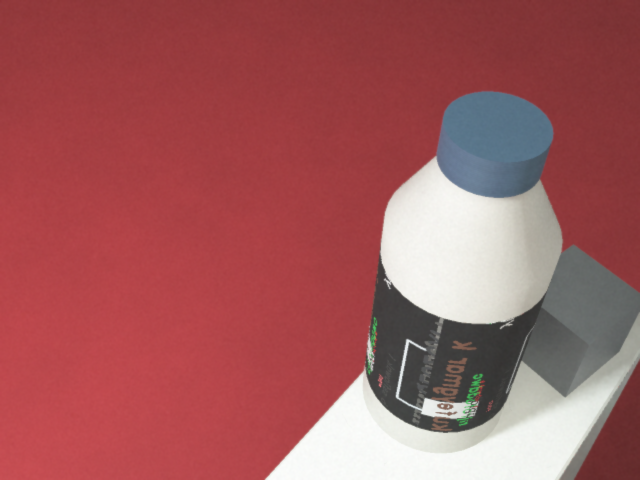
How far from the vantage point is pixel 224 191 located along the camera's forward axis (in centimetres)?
69.8

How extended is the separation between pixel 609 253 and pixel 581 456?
11.75 inches

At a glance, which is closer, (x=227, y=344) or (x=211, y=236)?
(x=227, y=344)

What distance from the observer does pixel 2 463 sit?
527mm

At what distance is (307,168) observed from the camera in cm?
72.1

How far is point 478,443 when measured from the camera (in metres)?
0.313

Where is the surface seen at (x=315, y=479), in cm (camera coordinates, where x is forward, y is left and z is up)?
(30.1, 0.2, -8.5)

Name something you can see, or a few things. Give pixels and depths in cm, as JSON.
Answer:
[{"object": "cube", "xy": [580, 321], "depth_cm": 31.0}]

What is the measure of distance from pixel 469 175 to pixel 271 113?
55.5cm

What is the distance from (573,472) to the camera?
0.414 m

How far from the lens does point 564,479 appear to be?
419mm

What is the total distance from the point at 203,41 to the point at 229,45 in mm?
27

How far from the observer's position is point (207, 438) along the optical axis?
54.4cm

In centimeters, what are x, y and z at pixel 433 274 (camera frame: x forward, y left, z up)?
(24.4, -3.3, -1.0)

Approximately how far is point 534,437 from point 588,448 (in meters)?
0.098

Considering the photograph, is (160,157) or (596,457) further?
(160,157)

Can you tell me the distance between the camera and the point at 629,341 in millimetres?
348

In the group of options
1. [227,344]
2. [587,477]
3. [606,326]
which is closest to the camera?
[606,326]
